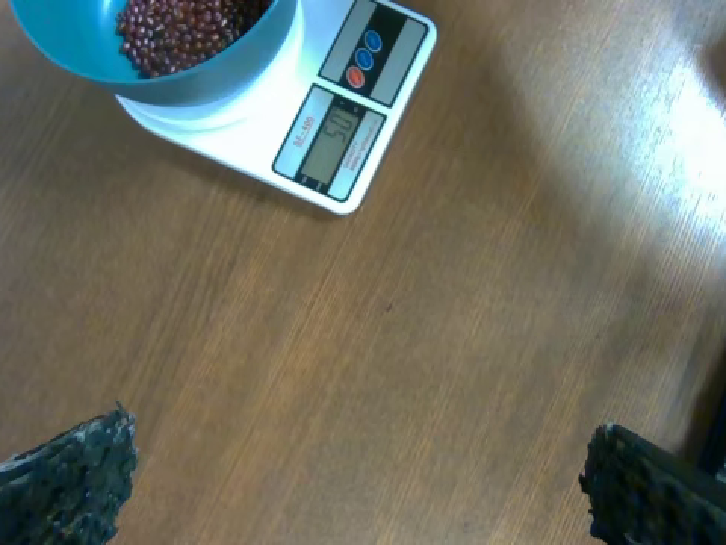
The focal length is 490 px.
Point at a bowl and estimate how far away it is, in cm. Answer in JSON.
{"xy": [67, 24], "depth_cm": 29.8}
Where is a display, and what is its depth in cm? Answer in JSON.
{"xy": [339, 127], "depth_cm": 33.2}
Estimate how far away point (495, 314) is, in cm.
32.3
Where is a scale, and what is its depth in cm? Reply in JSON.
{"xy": [301, 130], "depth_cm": 33.1}
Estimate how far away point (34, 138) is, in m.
0.370
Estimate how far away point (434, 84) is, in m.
0.352
